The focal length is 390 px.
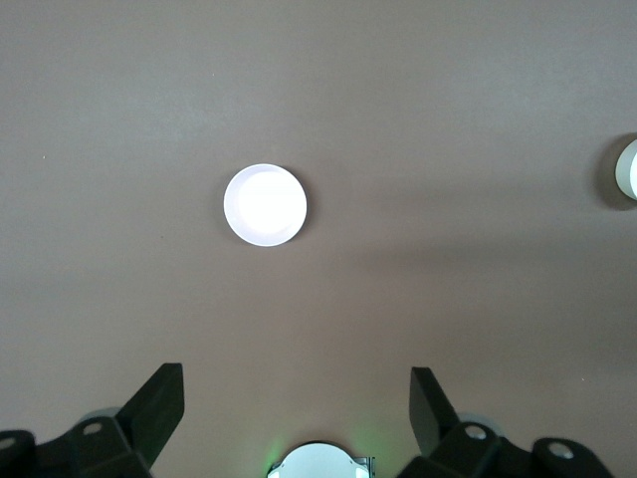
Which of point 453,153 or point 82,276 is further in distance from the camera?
point 82,276

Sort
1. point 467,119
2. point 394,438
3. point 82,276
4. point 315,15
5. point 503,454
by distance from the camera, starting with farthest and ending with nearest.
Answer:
point 394,438 > point 82,276 > point 467,119 > point 315,15 > point 503,454

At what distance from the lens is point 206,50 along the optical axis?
1.791 ft

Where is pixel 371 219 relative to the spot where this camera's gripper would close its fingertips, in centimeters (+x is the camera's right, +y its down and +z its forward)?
(8.9, -9.9, 44.1)

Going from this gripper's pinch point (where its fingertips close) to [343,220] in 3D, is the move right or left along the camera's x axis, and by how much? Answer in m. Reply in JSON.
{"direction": "right", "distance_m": 0.045}

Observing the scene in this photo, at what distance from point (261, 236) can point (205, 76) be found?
24.6cm

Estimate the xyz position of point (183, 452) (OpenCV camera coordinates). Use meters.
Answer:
(-0.255, 0.386, 0.706)

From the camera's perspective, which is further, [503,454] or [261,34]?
[261,34]

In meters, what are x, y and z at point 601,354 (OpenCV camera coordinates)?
(0.484, 0.191, 0.661)

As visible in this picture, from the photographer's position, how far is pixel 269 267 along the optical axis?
2.045 feet

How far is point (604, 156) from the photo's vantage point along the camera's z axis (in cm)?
58.4

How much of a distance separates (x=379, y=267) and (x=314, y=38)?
0.354 meters

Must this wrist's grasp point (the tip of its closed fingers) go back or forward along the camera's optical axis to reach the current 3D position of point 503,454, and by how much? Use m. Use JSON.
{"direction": "back", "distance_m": 0.064}

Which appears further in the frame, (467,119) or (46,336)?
(46,336)

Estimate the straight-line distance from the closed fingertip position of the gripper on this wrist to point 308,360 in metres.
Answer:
0.517

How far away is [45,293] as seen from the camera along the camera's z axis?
629 millimetres

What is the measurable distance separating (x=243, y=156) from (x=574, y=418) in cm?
73.8

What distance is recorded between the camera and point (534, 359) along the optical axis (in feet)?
2.176

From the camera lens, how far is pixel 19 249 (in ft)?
2.005

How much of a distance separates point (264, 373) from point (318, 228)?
0.898 ft

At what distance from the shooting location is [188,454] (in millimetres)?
707

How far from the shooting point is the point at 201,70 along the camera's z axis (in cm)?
55.2

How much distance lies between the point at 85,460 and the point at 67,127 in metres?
0.615

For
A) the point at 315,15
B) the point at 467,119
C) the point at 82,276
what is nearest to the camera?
the point at 315,15

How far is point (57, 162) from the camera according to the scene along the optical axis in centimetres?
58.0

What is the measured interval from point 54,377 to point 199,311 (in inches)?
11.45

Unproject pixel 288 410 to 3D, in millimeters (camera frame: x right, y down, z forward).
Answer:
(-60, 299, 686)
